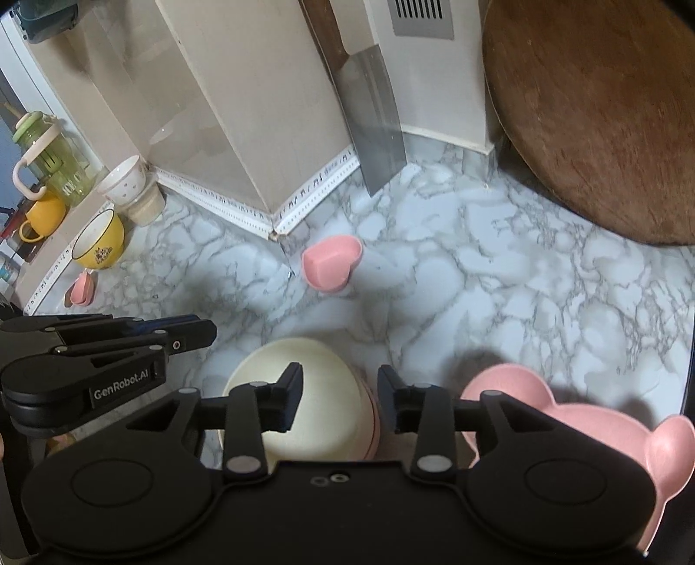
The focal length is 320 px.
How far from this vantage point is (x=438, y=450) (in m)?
0.06

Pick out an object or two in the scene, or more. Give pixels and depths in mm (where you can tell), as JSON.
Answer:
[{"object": "cream bowl", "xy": [309, 391]}, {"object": "larger pink bear-shaped plate", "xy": [578, 417], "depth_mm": 185}, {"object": "heart bowl", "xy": [332, 263], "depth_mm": 383}]

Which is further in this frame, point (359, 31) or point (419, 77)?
point (419, 77)

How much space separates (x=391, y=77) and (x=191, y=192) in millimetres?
356

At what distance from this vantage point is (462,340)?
301 millimetres

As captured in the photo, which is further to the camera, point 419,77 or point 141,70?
point 419,77

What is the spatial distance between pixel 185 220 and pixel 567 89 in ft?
2.00

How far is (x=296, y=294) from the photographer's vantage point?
381 millimetres

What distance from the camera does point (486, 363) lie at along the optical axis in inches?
11.12

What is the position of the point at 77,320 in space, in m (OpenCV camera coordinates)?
(-0.173, 0.016, 0.161)

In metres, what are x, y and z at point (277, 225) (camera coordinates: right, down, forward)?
(-0.072, -0.081, 0.364)

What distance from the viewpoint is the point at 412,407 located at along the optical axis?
93mm

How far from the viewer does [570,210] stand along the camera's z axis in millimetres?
345

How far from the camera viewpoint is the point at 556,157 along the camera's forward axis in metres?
0.29

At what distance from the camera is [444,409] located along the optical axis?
0.08 metres

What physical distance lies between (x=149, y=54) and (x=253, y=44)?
10.8 centimetres

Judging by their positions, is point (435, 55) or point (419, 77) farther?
point (419, 77)

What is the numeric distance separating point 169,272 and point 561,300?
0.55 meters
